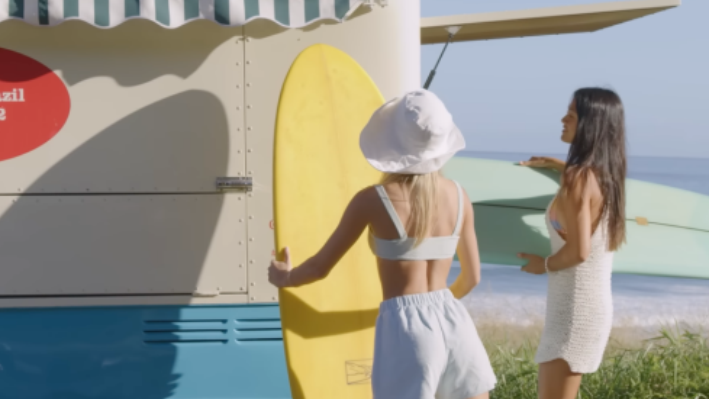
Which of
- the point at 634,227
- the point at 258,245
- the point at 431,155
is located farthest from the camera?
the point at 634,227

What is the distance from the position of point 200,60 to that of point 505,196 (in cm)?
718

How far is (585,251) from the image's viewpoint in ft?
16.6

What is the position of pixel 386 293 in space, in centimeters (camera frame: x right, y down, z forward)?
(11, 33, 427)

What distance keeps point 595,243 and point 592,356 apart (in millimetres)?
480

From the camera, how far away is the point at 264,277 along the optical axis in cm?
497

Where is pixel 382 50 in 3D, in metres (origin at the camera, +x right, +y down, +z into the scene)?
(0.12, -0.64, 5.15)

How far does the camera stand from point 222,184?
494 centimetres

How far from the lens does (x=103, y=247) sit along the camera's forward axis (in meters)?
4.87

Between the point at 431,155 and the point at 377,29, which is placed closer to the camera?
the point at 431,155

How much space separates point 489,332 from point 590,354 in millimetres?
7485

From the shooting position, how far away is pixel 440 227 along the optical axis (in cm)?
425

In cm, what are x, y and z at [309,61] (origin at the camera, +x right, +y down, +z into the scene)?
(-19, -56, 492)

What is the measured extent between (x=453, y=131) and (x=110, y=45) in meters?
1.53

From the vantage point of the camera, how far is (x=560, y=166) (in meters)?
5.24

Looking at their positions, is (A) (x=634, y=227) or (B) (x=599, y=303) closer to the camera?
(B) (x=599, y=303)

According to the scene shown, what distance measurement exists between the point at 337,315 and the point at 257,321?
366 mm

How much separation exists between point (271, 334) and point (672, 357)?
3863mm

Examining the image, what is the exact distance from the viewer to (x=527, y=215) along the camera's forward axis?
38.5 feet

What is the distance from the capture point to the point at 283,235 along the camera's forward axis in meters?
4.67

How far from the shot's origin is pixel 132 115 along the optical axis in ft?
16.1

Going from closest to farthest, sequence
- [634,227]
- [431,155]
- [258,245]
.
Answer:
[431,155]
[258,245]
[634,227]

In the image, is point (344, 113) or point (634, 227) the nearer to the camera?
point (344, 113)
